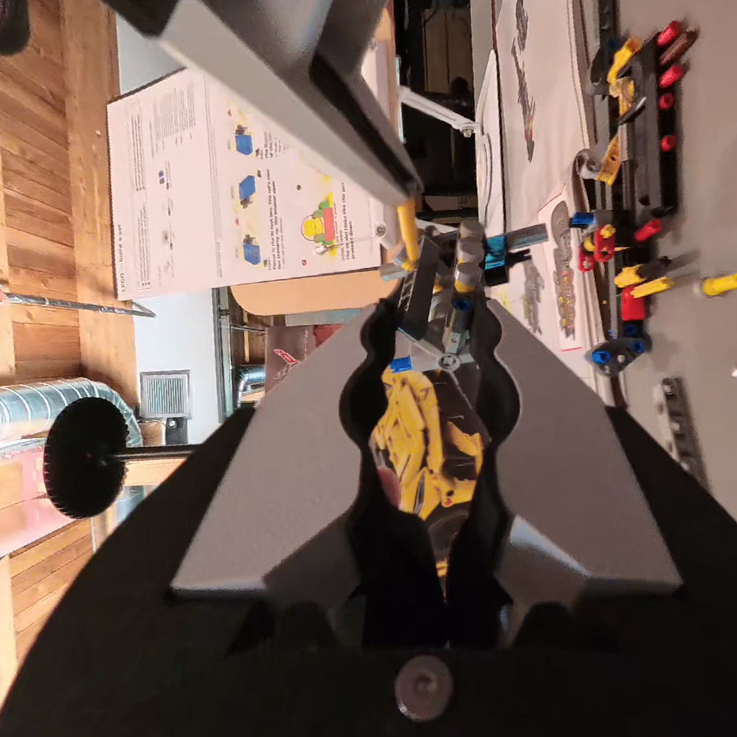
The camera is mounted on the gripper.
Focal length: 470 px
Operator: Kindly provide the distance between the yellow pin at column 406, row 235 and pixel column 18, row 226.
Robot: 432 centimetres
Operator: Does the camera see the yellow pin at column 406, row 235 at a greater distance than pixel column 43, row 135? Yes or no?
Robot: No
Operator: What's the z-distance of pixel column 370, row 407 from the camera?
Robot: 11 centimetres
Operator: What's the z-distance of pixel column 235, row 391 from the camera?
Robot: 462 centimetres
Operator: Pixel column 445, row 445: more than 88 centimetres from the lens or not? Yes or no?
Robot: No
